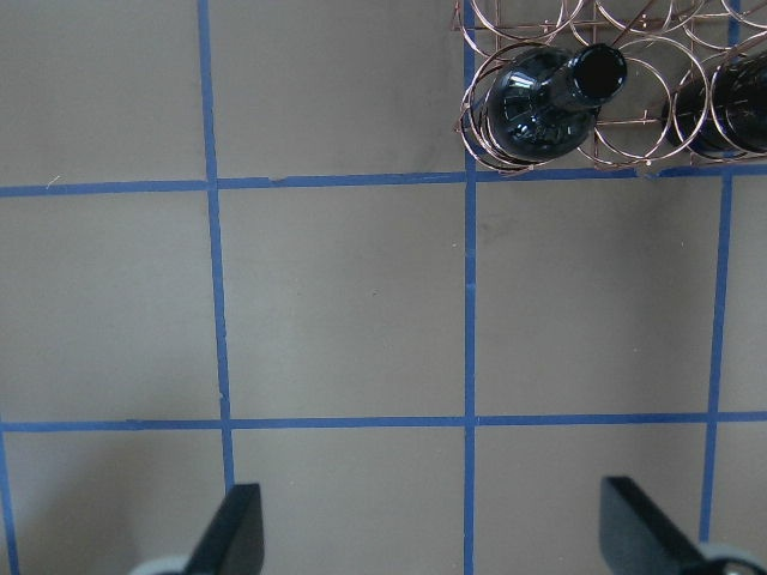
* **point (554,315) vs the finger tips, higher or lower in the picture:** higher
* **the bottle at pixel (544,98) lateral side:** right
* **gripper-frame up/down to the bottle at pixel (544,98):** up: 15.3 cm
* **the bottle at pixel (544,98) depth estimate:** 32.1 cm
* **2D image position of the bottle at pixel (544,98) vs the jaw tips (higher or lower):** higher
